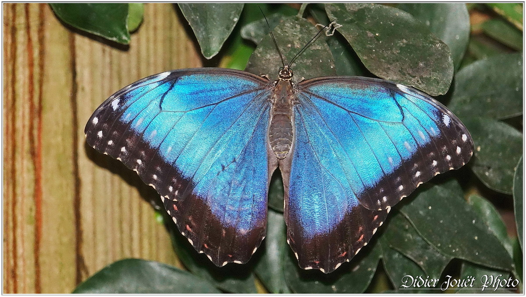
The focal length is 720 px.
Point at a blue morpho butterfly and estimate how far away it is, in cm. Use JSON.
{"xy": [287, 133], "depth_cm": 23.1}
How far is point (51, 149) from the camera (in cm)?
22.9
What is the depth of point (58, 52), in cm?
22.9
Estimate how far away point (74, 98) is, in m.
0.23
